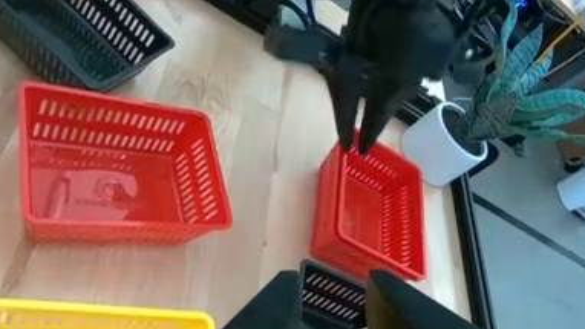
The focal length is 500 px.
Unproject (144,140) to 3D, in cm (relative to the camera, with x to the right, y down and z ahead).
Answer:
(-12.7, -2.0, 42.6)

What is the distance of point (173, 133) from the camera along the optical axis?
434 millimetres

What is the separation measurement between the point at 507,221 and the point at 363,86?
2409 mm

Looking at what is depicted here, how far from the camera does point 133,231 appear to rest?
35.4cm

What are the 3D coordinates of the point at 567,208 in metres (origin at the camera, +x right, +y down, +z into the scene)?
(1.697, 0.278, 3.075)

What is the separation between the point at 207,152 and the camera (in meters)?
0.419

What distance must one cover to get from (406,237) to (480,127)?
0.206 metres

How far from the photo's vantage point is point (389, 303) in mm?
86

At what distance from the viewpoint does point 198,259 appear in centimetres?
41.4

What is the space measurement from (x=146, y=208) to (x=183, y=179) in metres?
0.043

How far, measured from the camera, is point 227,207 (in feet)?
1.272

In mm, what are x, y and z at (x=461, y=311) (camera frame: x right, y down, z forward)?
(203, 177, 585)

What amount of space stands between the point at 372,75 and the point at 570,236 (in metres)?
2.973

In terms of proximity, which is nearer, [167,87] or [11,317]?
[11,317]

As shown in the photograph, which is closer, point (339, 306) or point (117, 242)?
point (117, 242)

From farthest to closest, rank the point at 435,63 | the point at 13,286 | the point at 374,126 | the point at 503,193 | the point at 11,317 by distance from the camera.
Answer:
the point at 503,193 > the point at 374,126 > the point at 435,63 > the point at 13,286 > the point at 11,317

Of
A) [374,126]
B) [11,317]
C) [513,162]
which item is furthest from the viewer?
[513,162]

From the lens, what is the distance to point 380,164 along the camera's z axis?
580mm

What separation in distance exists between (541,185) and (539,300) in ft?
3.074

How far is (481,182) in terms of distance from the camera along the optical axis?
8.534ft

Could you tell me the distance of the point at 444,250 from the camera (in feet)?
2.078

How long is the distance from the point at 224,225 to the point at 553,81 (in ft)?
10.335
